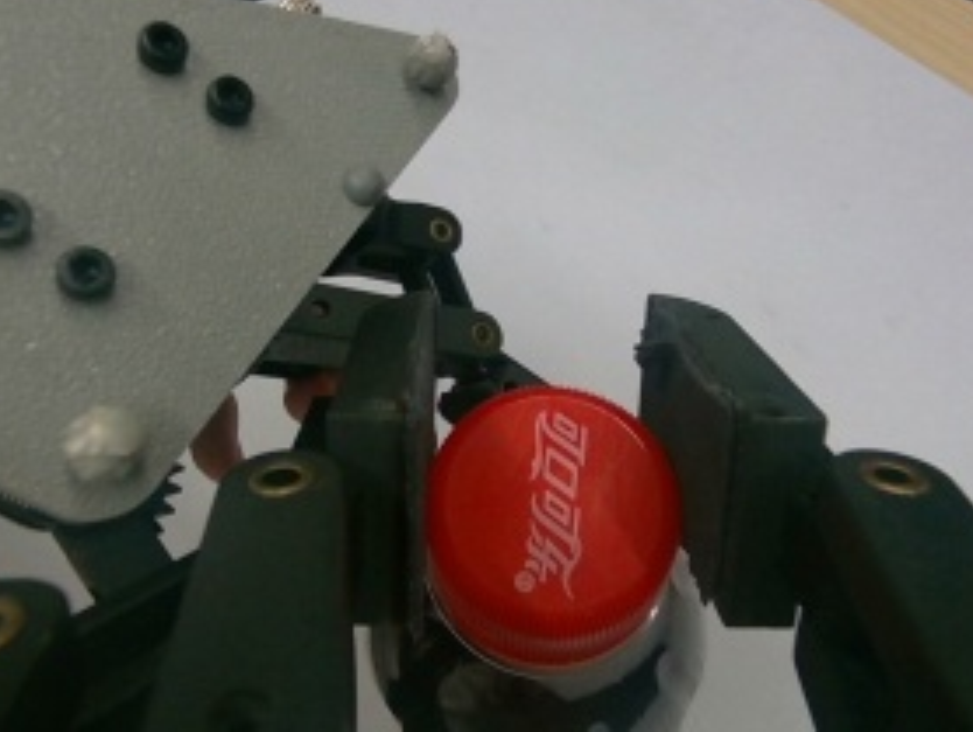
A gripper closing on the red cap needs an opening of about 3.1 centimetres.
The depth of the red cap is 9.2 centimetres.
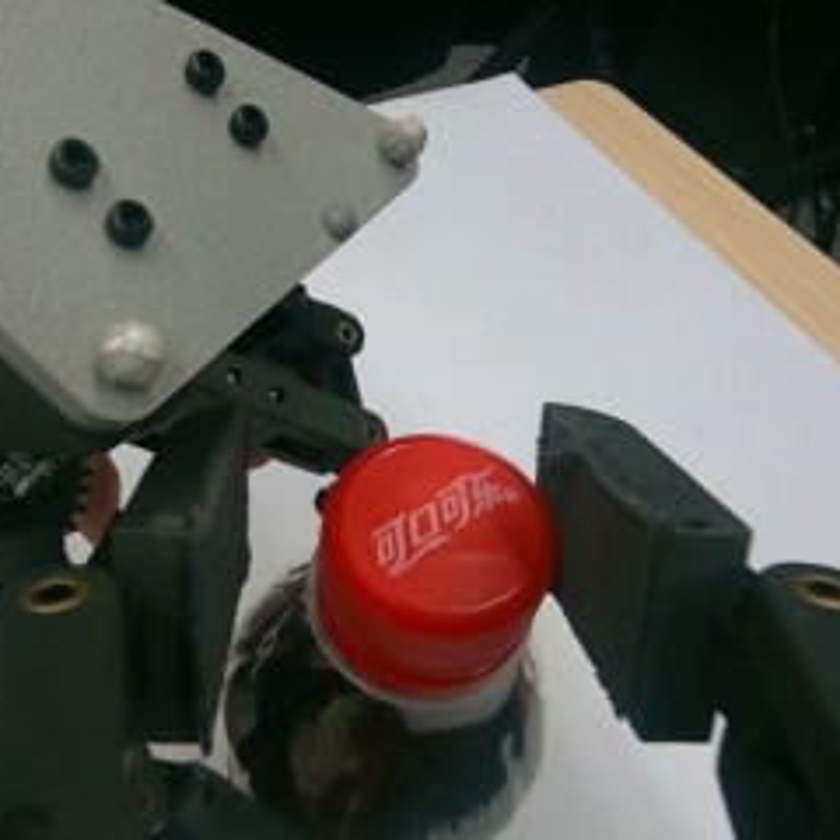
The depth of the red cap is 9.0 centimetres.
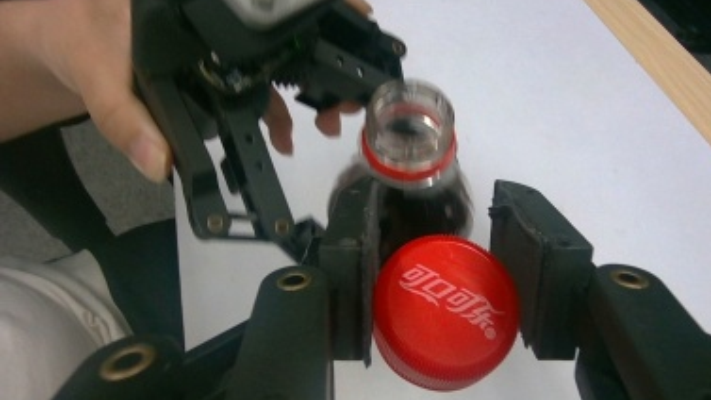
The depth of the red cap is 6.9 centimetres.
